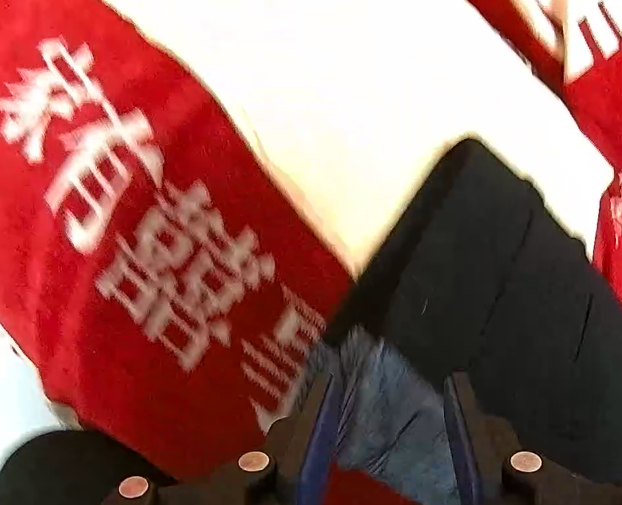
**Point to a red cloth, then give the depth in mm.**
126,199, 165 mm

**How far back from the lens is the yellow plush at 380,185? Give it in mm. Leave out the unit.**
Not in frame.

